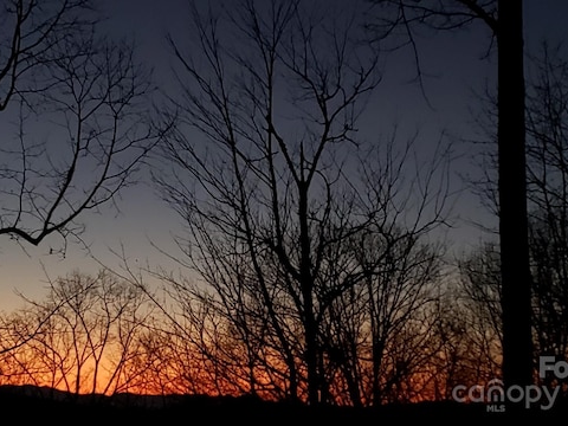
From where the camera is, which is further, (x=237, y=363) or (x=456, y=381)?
(x=456, y=381)

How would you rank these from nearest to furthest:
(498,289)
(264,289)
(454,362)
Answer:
(264,289) → (454,362) → (498,289)

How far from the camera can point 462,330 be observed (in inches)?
657

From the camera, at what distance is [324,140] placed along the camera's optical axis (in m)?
10.2

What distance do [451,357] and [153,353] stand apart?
5471 millimetres

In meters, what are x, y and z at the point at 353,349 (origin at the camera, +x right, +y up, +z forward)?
(0.97, -1.91, 10.32)

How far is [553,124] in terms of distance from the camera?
14602mm

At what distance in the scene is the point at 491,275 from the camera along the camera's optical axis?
19024 mm

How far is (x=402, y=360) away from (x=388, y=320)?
67 cm

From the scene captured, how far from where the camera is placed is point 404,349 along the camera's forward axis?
11.3 m

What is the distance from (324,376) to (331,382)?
32 cm

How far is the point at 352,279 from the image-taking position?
9.97 metres

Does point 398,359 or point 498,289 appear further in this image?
point 498,289

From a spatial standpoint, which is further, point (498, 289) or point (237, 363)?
point (498, 289)

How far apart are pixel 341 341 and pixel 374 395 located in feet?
3.74

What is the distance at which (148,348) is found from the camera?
12.1 m

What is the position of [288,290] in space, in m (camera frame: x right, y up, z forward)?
(0.06, -1.04, 9.88)

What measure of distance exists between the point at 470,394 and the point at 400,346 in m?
1.31

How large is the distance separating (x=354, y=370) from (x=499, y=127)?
4.82m

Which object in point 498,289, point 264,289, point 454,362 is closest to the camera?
point 264,289

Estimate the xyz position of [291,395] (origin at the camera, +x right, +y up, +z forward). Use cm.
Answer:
(10, -241, 973)

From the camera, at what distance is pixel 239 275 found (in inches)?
388

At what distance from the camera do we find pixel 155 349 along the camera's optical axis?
11.6 metres
